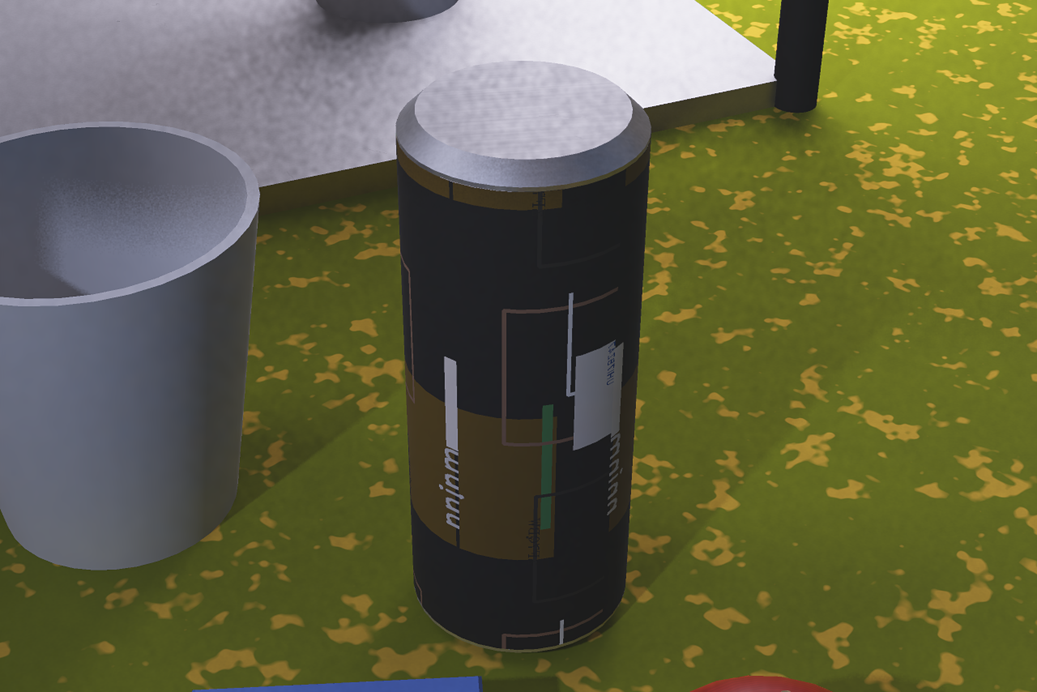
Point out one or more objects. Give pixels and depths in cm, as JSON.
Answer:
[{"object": "can", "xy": [521, 346], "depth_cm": 34.7}]

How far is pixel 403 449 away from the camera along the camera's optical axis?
0.468m

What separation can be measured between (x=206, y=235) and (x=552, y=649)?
0.140 meters

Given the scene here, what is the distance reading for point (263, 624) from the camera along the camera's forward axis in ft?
1.347

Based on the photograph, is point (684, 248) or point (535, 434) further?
point (684, 248)

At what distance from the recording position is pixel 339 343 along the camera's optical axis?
0.510 metres

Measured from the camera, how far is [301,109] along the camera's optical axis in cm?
61.5

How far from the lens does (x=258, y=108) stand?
0.616 metres

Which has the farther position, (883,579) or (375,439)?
(375,439)

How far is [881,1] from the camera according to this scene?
72.8cm

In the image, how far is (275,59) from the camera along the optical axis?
25.59 inches

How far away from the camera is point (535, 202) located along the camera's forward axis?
32.8 centimetres

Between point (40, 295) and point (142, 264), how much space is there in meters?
0.028

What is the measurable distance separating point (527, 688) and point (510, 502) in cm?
5.1

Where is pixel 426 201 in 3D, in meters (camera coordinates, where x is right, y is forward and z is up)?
(-0.019, 0.337, 0.029)

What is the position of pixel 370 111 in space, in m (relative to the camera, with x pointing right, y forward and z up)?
(-0.054, 0.614, 0.086)

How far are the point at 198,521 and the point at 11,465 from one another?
5.0 centimetres
